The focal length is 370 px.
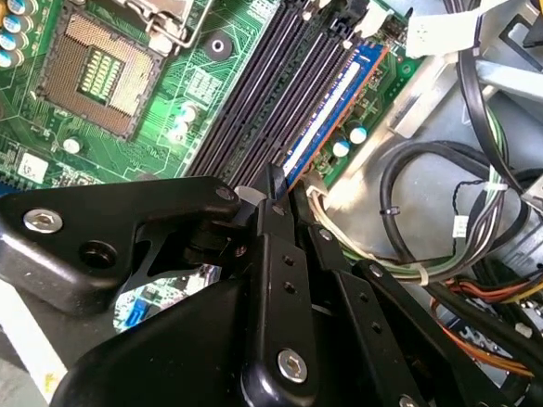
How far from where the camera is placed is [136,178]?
180mm

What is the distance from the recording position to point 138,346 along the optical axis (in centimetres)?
6.0

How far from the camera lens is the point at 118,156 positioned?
0.573 ft

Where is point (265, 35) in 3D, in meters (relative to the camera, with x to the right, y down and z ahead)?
(-0.003, -0.069, 0.149)

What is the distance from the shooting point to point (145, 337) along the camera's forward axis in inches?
2.45

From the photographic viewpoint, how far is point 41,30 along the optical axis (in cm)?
14.6

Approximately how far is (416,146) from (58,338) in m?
0.18

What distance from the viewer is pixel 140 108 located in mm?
162

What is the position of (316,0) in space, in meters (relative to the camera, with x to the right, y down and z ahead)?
(0.017, -0.076, 0.136)

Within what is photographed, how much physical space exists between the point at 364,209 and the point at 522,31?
0.11 meters

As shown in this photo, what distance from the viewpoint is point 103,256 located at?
0.07 meters

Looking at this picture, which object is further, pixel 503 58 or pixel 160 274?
pixel 503 58

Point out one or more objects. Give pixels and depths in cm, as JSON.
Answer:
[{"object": "ram", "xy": [325, 117], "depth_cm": 15.4}, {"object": "CPU socket", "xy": [98, 70], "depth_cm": 15.5}]

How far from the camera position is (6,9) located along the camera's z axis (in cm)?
13.7

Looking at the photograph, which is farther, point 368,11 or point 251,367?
point 368,11

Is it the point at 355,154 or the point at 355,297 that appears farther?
the point at 355,154

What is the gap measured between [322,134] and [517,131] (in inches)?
4.48

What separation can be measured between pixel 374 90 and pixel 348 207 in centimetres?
7.0
